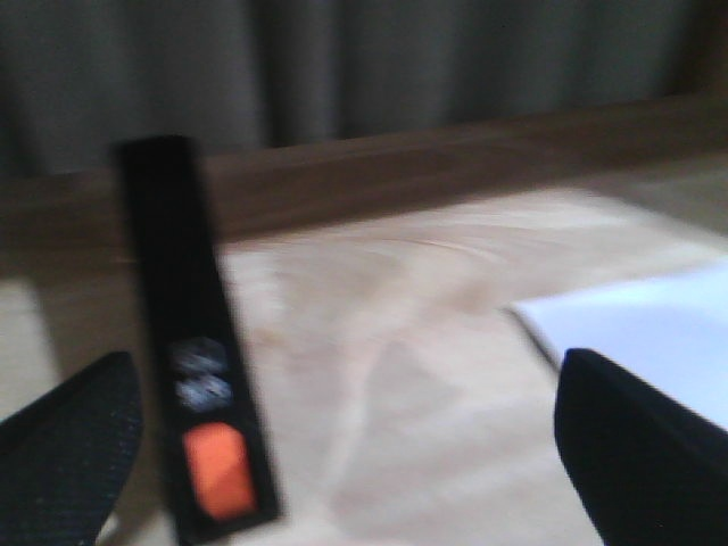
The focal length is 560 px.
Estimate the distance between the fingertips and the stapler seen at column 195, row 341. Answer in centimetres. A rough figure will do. 10 cm, roughly.
